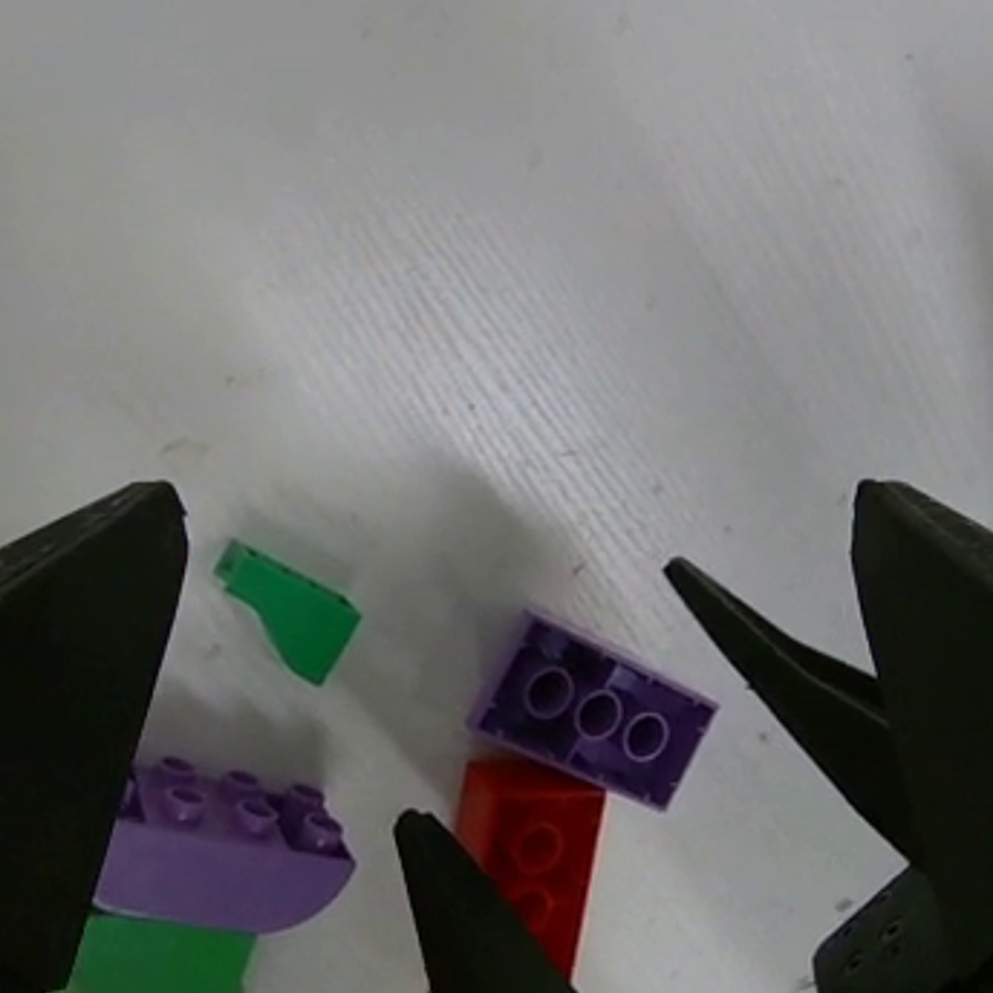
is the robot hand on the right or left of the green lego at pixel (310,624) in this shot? Right
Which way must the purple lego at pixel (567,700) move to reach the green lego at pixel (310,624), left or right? Left
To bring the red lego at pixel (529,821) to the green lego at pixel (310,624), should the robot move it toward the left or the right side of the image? Left
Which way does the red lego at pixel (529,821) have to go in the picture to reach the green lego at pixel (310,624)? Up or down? Up
